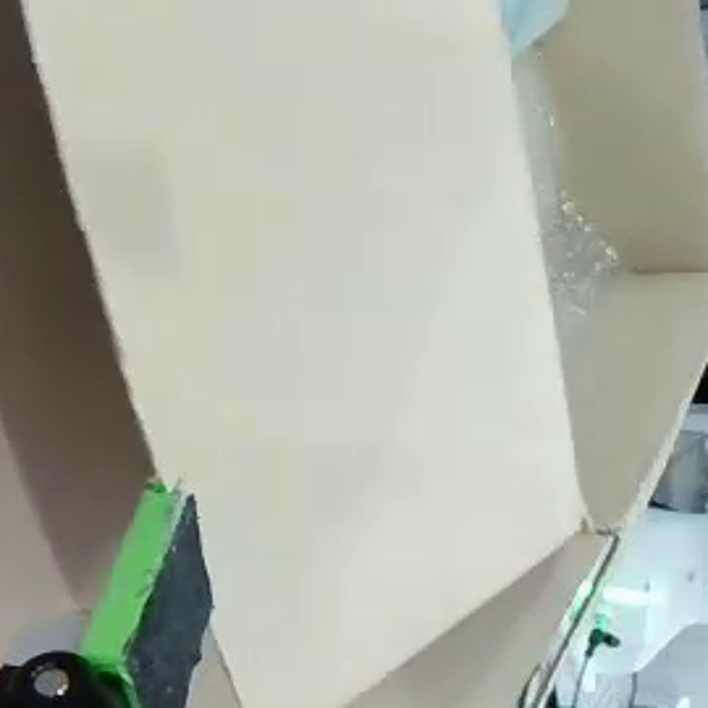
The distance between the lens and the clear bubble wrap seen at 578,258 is 0.527 metres.
